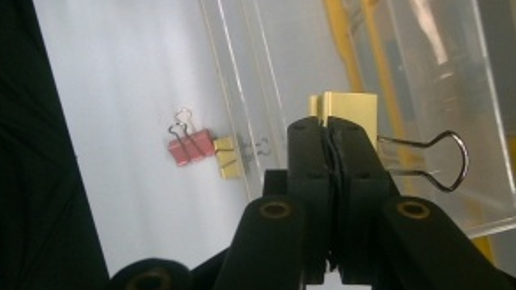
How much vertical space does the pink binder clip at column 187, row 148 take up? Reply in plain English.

In this pose, the height of the pink binder clip at column 187, row 148 is 2.0 cm.

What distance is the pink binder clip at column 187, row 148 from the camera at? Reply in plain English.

The depth of the pink binder clip at column 187, row 148 is 38.4 cm.

